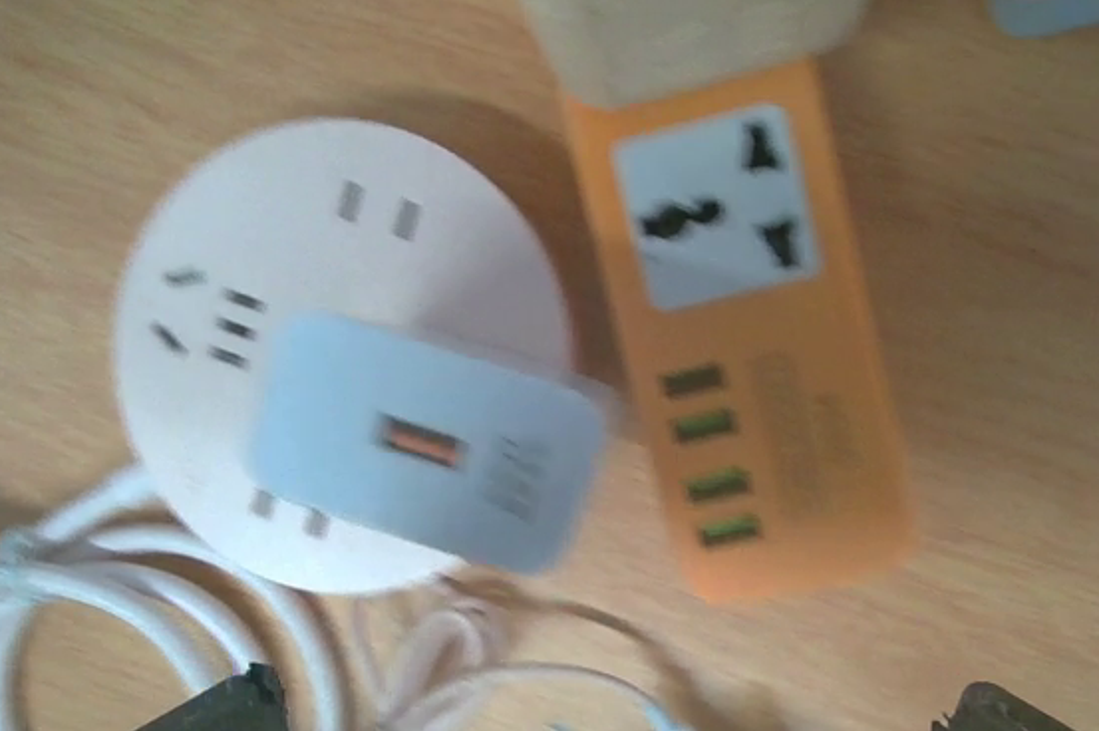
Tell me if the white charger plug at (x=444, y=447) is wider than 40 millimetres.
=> no
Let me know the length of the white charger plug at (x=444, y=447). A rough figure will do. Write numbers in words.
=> fifty millimetres
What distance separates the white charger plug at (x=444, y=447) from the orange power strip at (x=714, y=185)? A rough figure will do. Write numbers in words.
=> seventy-nine millimetres
